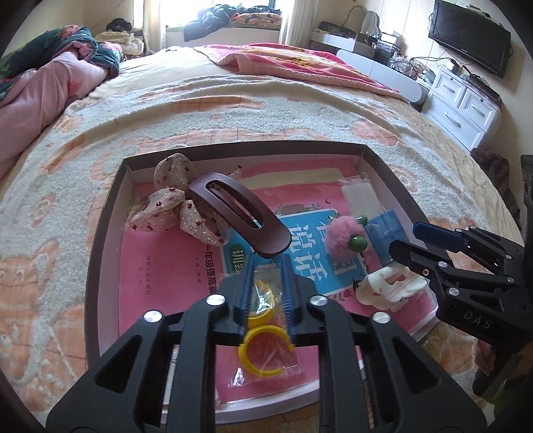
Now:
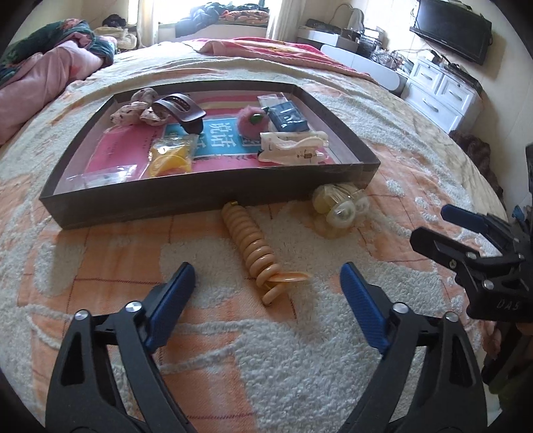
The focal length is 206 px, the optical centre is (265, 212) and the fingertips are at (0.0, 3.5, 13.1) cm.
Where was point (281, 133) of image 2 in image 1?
[386, 270]
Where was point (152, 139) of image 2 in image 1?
[208, 263]
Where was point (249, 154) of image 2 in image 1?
[345, 290]
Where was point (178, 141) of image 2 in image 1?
[257, 284]
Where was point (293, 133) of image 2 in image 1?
[397, 267]
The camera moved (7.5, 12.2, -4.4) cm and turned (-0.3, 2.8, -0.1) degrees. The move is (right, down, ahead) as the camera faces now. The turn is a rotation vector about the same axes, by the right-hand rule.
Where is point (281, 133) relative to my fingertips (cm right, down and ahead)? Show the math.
In image 1: (386, 270)
Lens distortion: too large to triangulate
Depth by eye: about 18.6 cm
Right of the camera: about 1.5 cm
Down from the camera: about -7.5 cm
Offset = (right, down, depth) - fingertips = (1.5, -7.5, 18.6) - (0.0, 3.5, 13.1) = (1.5, -11.0, 5.5) cm
Would closing now pinch that exact spot? no
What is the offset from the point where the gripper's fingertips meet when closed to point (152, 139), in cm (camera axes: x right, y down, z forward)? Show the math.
In image 1: (208, 263)
Lens distortion: too large to triangulate
Depth by eye: about 19.8 cm
Right of the camera: about -12.9 cm
Down from the camera: about -8.3 cm
Offset = (right, down, depth) - fingertips = (-12.9, -8.3, 19.8) - (0.0, 3.5, 13.1) = (-12.9, -11.8, 6.7) cm
Would closing now pinch that exact spot? no
